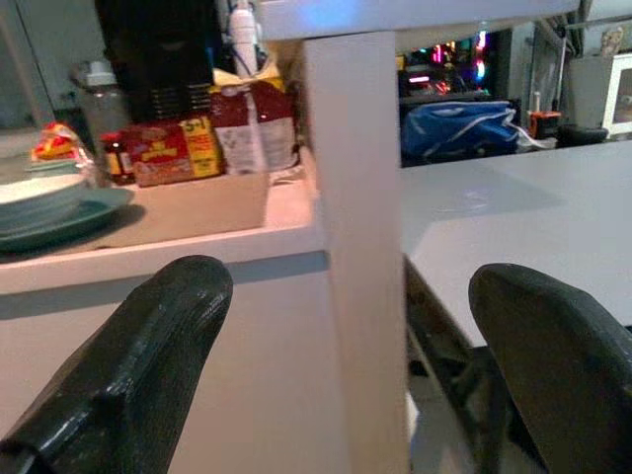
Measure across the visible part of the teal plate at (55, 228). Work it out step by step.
Real span ≈ 16.7 cm
Endpoints: (11, 251), (130, 191)
Span in the image = √((130 - 11)² + (251 - 191)²) = 133 px
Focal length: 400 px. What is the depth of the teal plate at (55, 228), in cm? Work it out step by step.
Distance = focal length · real span / span in the image = 400 · 16.7 / 133 = 50.2 cm
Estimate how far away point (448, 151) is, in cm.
107.7
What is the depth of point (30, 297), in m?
0.484
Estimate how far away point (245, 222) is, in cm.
50.0
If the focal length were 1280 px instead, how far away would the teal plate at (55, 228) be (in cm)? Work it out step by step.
Distance = focal length · real span / span in the image = 1280 · 16.7 / 133 = 160.7 cm
